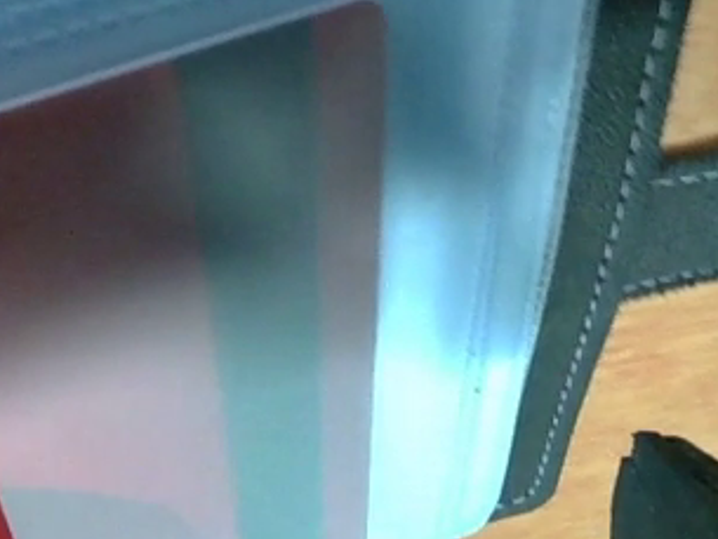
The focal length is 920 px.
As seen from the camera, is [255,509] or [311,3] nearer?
[311,3]

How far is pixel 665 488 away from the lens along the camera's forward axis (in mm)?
91

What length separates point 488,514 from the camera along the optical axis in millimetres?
139

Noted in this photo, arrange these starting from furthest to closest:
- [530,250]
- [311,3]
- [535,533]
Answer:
1. [535,533]
2. [530,250]
3. [311,3]

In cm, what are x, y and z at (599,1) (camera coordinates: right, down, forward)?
(2.2, -2.5, 8.5)

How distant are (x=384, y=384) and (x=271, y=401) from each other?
15 mm

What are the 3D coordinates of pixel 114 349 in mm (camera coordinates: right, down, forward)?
(-22, 7, 82)

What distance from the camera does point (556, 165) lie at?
0.320 feet

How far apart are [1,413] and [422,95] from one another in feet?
0.153

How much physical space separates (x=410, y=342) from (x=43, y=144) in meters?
0.050

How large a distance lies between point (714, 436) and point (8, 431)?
4.60 inches

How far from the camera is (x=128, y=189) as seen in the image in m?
0.073

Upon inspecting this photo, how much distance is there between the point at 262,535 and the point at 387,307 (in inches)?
1.30

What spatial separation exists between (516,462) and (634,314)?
0.085ft

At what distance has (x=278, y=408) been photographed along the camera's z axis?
0.098 m

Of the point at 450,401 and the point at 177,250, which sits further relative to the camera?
the point at 450,401

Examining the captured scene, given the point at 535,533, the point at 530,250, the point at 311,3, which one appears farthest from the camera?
the point at 535,533

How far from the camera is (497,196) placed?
0.316ft

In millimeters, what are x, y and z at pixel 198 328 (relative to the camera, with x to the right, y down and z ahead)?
(-15, 5, 86)

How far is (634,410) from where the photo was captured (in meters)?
0.144

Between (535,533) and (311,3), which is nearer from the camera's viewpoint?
(311,3)

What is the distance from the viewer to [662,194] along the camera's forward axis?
0.359 ft

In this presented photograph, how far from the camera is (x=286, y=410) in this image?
9.9 centimetres
